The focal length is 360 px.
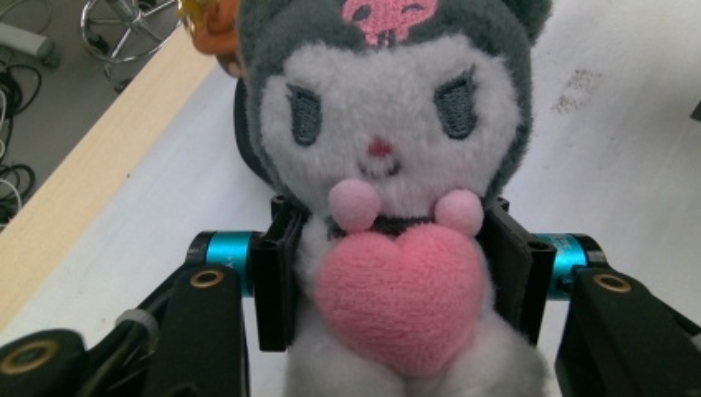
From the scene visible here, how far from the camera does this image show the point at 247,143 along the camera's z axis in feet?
0.92

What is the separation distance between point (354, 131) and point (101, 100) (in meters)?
1.35

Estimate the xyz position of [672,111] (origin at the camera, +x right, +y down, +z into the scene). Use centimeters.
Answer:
(25.7, -7.0, 28.5)

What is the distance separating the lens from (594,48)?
30.7 cm

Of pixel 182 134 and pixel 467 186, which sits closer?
pixel 467 186

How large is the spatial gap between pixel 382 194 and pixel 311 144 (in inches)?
0.64

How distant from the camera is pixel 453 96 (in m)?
0.06

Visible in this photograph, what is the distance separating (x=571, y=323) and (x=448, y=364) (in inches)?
1.15

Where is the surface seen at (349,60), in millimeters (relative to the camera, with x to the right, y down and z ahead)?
(0, -24, 62)

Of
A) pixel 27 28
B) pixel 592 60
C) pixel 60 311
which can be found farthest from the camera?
pixel 27 28

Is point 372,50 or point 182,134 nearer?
point 372,50

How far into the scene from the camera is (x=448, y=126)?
6.3cm

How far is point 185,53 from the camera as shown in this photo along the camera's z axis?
365 millimetres

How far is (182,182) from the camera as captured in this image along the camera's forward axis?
0.30 m

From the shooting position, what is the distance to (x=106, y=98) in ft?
3.68

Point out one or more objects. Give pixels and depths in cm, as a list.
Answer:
- plush toy (389, 191): 6.8 cm

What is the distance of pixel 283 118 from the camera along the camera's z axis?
6.6 cm

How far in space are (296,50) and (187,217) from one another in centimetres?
26.3
